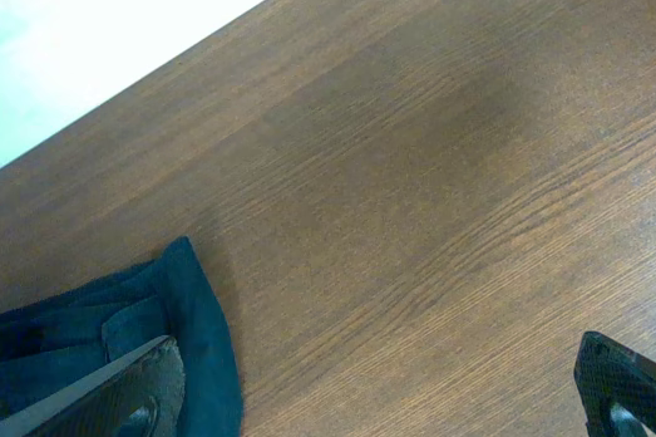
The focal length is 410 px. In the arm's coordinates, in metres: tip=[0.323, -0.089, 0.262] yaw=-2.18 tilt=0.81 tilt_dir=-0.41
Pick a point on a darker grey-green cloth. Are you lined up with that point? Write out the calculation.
Darker grey-green cloth: at (48, 342)
Going straight down, the gripper lands at: (443, 353)
Gap right in the image ≈ -0.355 m
Gap up in the image ≈ 0.004 m
Image right, in the arm's axes = (cos(yaw), sin(yaw)) = (cos(-2.18), sin(-2.18)) = (-0.572, -0.820)
Image up, in the arm's axes = (-sin(yaw), cos(yaw)) = (0.820, -0.572)
Move = gap right × image right + gap up × image up = -0.355 × (-0.572, -0.820) + 0.004 × (0.820, -0.572) = (0.206, 0.289) m
Goal = tip + move = (0.323, -0.089) + (0.206, 0.289) = (0.529, 0.200) m
Length of the move = √(0.206² + 0.289²) = 0.355 m
Lined up (within 0.02 m)? 0.355 ≥ 0.02, so no
